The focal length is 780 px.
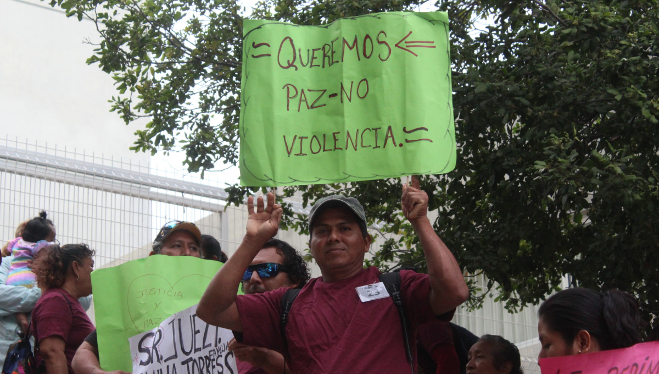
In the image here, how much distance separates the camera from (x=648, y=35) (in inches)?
189

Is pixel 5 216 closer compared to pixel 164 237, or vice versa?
pixel 164 237

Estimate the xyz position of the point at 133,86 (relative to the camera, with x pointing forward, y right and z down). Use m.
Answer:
(7.92, -1.98, -1.02)

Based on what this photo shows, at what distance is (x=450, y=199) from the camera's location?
22.3ft

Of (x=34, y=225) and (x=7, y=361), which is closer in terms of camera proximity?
(x=7, y=361)

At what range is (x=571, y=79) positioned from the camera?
16.6ft

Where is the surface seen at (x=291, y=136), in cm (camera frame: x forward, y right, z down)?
(350, -17, -23)

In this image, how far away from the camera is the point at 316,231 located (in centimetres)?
334

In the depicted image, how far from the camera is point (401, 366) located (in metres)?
2.99

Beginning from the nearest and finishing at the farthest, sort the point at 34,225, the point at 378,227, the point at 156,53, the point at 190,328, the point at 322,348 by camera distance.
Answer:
the point at 322,348 → the point at 190,328 → the point at 34,225 → the point at 156,53 → the point at 378,227

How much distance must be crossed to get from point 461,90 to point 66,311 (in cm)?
289

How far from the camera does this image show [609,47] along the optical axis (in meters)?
5.11

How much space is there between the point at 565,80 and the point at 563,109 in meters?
0.21

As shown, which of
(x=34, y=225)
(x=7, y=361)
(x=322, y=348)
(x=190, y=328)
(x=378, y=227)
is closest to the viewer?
(x=322, y=348)

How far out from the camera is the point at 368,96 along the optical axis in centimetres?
353

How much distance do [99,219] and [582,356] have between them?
5358mm

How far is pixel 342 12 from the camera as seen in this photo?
6031 mm

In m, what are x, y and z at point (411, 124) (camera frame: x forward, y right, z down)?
(3.41, 0.36, -0.27)

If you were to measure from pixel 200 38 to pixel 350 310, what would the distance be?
4976 millimetres

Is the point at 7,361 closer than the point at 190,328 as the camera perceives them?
No

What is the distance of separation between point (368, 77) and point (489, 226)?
248 cm

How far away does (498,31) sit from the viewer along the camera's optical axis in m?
6.03

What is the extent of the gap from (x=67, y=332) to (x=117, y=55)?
336cm
